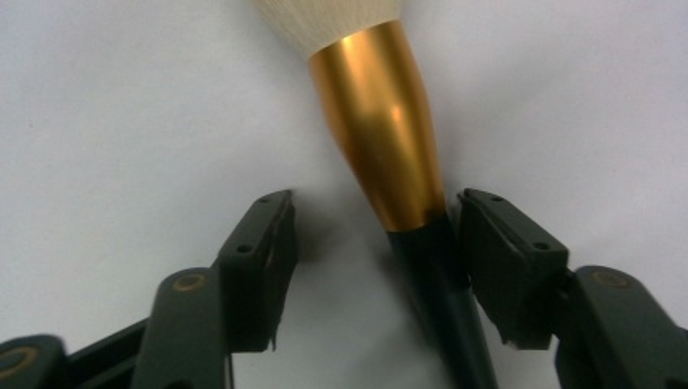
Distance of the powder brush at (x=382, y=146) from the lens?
Maybe 7.1 cm.

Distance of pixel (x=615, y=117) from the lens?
Maybe 10.2 cm.

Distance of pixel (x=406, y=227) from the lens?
Maybe 7.8 cm.

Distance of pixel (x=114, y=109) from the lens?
Maybe 10.0 cm.

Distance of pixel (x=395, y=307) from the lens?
Maybe 11.2 cm.

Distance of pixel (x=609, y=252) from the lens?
Maybe 11.0 cm.

